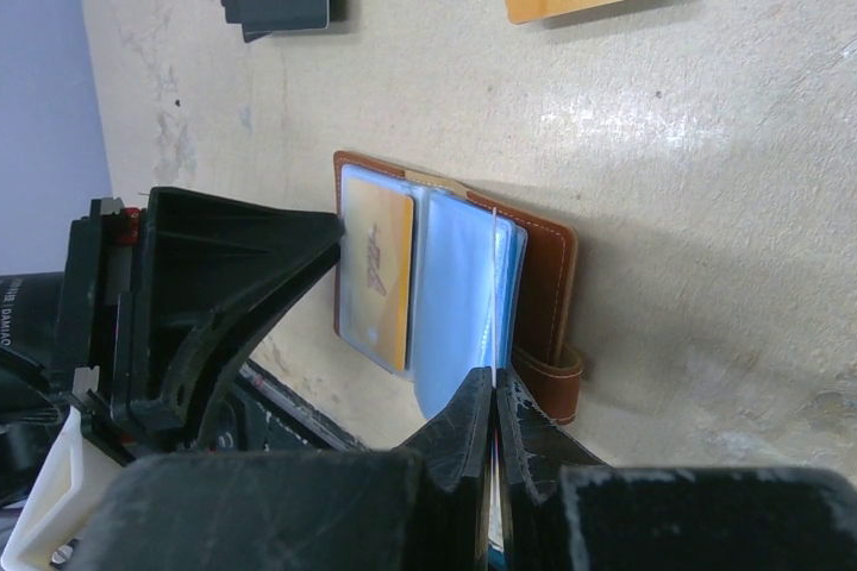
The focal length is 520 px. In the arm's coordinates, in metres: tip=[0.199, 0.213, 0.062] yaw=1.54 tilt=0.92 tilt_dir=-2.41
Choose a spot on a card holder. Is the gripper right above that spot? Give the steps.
Card holder: at (546, 362)
Spot straight below the gripper: (597, 342)
Gap right in the image ≈ -0.012 m
Gap up in the image ≈ -0.007 m
Image right, in the arm's axes = (cos(yaw), sin(yaw)) = (cos(1.54), sin(1.54)) = (0.031, 1.000)
Image up, in the arm's axes = (-sin(yaw), cos(yaw)) = (-1.000, 0.031)
Move = gap right × image right + gap up × image up = -0.012 × (0.031, 1.000) + (-0.007) × (-1.000, 0.031) = (0.007, -0.012) m
New position = tip + move = (0.199, 0.213) + (0.007, -0.012) = (0.206, 0.201) m
Length of the move = √(0.007² + (-0.012)²) = 0.014 m
Lined up (within 0.02 m)? 0.014 < 0.02, so yes
